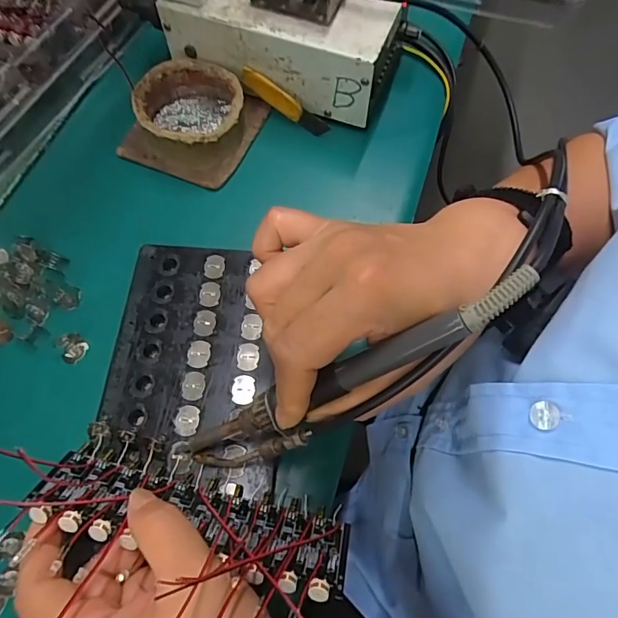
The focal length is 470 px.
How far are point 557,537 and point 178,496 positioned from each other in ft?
0.605

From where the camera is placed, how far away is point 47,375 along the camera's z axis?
30.5 cm

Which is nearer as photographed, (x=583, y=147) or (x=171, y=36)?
(x=583, y=147)

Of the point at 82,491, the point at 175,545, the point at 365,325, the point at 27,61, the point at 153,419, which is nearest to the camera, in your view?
the point at 365,325

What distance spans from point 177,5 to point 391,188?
21.5 cm

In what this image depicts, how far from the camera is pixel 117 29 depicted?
1.386ft

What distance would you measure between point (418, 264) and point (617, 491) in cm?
10.8

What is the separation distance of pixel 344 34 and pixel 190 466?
1.031ft

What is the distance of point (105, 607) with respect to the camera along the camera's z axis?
0.202m

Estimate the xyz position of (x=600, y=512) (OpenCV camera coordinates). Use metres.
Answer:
(0.100, 0.070, 0.161)

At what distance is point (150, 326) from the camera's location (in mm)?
310

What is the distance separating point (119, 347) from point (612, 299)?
0.271 meters

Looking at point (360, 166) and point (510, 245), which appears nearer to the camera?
point (510, 245)

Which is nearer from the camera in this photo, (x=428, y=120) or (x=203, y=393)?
(x=203, y=393)

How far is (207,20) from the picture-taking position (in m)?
0.353

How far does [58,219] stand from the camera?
355 millimetres

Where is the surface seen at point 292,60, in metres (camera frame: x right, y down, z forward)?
(-0.013, -0.190, 0.353)

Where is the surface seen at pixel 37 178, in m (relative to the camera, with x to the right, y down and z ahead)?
(-0.214, -0.103, 0.370)

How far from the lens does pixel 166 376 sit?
0.295 meters

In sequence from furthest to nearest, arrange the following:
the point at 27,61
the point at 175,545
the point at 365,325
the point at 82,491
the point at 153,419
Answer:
the point at 27,61 → the point at 153,419 → the point at 82,491 → the point at 175,545 → the point at 365,325

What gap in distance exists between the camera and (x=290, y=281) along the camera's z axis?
220 millimetres

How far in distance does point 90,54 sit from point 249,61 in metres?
0.157

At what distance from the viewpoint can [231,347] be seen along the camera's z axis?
0.996 ft
